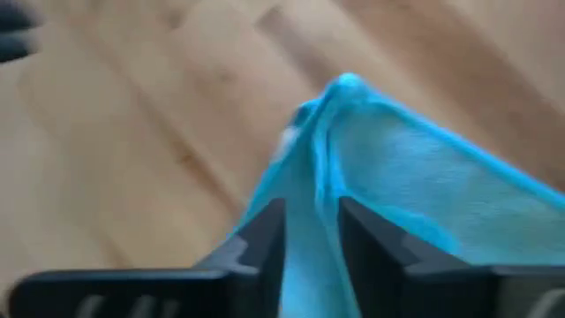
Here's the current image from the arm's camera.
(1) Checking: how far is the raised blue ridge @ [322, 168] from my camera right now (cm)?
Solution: 16.3 centimeters
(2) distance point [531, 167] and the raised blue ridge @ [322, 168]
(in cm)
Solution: 11.5 centimeters
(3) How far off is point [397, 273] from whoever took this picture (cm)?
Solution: 6.0 centimeters
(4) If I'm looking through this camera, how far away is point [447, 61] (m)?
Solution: 0.162 meters
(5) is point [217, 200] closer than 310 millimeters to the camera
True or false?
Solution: true
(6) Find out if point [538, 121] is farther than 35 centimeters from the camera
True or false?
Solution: false
